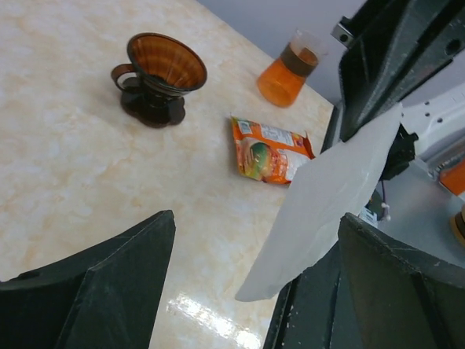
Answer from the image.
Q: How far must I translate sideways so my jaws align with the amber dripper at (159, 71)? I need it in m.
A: Left: 0.14 m
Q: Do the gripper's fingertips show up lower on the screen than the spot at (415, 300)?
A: No
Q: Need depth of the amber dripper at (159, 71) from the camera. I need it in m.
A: 0.44 m
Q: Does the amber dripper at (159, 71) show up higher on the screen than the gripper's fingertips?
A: Yes
